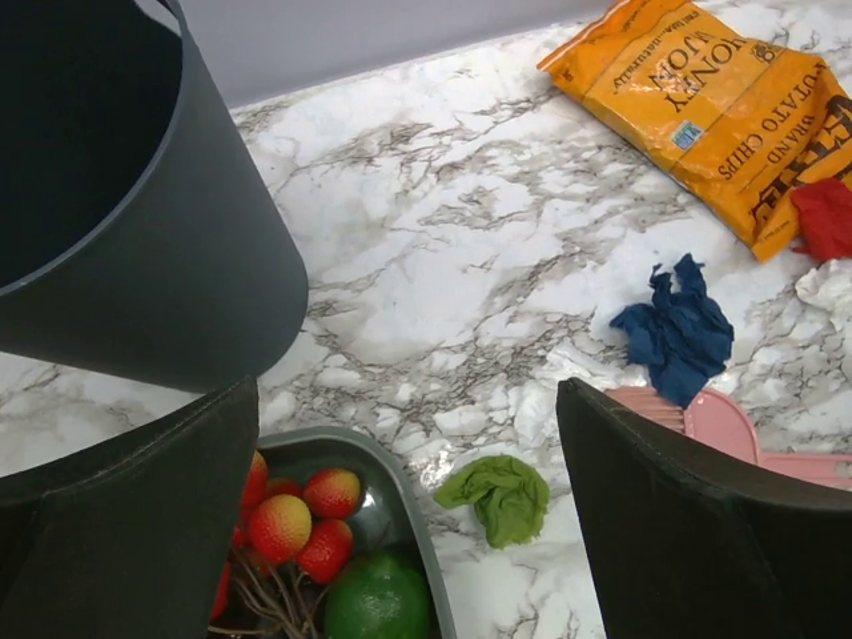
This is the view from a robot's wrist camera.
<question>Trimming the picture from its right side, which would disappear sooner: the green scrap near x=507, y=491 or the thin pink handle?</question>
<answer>the thin pink handle</answer>
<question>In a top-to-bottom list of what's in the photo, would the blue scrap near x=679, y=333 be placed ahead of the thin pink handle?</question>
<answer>yes</answer>
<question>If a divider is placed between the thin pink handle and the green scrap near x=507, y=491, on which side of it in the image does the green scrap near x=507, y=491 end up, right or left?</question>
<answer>left</answer>
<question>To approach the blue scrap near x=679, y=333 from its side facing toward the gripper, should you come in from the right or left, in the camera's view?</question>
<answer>left</answer>
